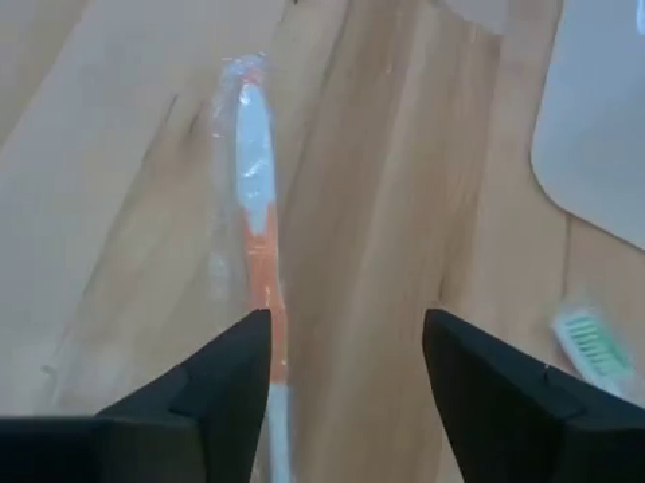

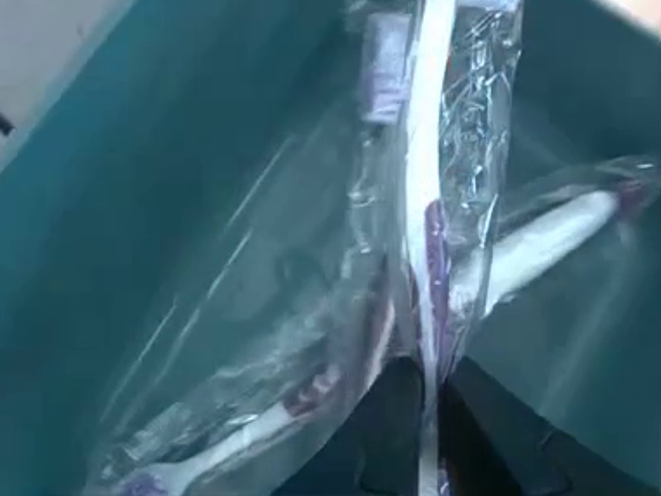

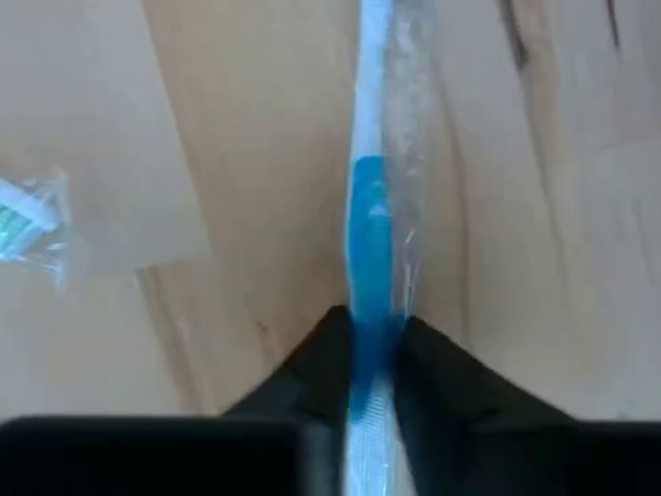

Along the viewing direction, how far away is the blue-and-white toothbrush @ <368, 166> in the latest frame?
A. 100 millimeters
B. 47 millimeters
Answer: A
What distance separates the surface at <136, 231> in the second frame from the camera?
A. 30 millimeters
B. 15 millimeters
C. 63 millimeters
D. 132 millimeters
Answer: D
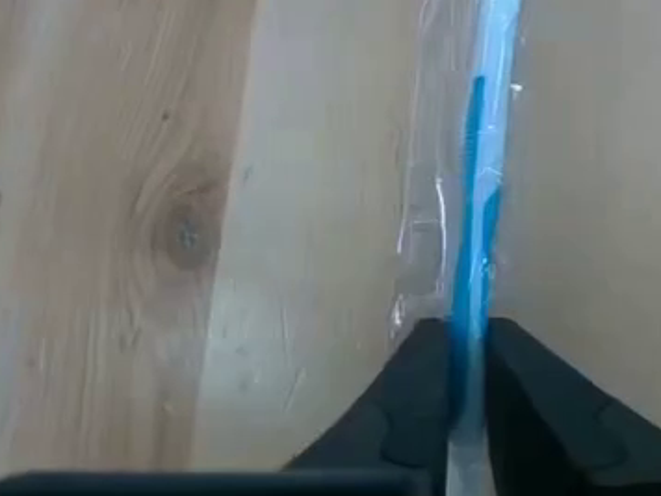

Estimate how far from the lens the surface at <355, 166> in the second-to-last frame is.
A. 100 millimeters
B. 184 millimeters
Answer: A
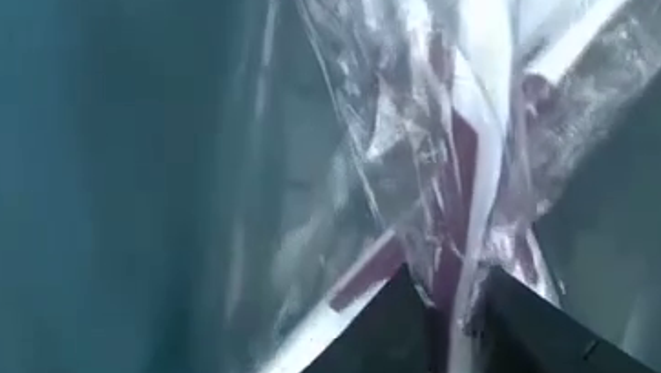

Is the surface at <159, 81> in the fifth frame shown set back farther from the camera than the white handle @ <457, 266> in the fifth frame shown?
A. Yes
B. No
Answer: A
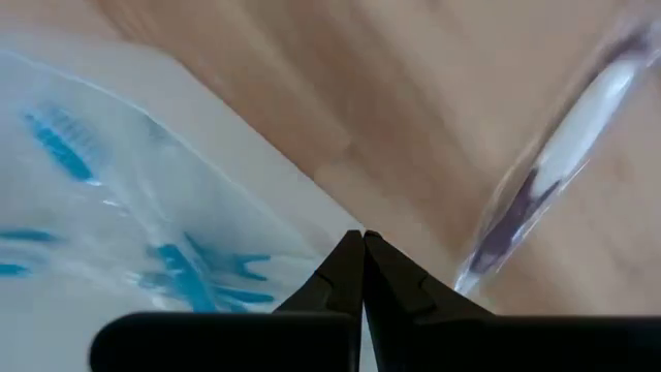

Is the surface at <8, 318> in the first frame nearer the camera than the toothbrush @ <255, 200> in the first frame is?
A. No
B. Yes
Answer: B
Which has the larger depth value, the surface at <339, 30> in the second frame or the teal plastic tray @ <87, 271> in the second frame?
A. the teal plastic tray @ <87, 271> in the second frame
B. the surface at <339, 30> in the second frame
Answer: B
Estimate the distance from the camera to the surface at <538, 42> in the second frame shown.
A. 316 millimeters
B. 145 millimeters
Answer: B
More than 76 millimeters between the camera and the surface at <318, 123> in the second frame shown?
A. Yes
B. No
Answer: A
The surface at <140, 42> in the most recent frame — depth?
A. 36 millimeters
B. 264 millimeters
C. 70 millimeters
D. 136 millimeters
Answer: D
